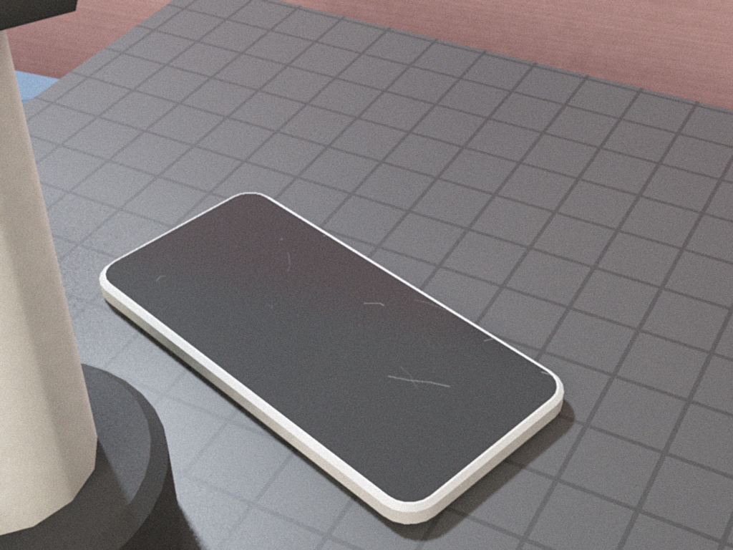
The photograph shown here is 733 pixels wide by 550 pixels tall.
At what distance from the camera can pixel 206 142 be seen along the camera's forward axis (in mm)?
485

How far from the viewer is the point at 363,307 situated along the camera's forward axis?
392mm

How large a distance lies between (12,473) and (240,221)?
168 millimetres

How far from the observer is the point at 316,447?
0.347 m

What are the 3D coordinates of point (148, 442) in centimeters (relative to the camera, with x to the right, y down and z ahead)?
(-5.6, 4.3, 31.2)

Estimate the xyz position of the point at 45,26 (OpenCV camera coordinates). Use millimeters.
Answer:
(-224, -173, 846)

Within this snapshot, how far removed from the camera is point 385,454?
34.3cm

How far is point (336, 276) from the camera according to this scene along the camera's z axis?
40.5 centimetres

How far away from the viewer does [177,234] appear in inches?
16.70

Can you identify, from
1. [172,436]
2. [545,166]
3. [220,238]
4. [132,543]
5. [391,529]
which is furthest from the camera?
[545,166]

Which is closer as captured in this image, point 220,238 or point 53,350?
point 53,350

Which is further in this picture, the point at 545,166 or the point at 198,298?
the point at 545,166

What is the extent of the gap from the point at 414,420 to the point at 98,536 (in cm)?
10.3

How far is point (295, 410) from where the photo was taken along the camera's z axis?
357 millimetres

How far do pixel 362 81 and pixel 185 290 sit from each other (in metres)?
0.159

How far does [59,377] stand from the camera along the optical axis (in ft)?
0.915

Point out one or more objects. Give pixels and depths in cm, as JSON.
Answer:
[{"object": "phone", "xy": [336, 354], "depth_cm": 37.6}]

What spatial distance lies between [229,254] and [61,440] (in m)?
0.139
